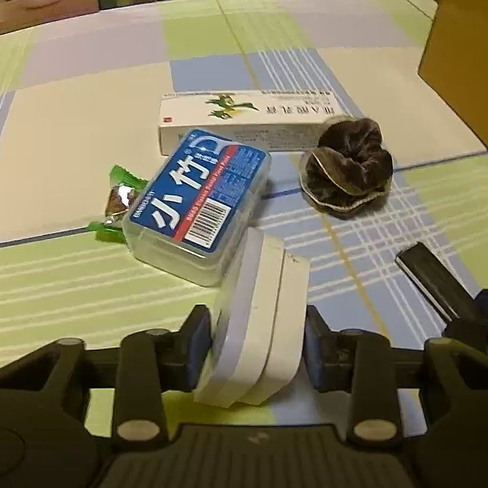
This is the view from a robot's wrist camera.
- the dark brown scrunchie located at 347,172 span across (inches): 2.3
